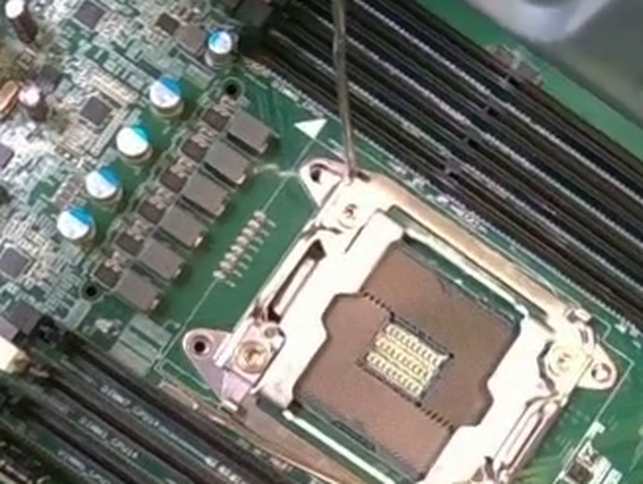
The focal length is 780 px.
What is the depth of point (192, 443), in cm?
20.8
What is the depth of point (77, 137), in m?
0.210
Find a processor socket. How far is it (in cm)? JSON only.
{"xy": [401, 352], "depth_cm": 21.1}
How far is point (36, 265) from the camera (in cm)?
20.9
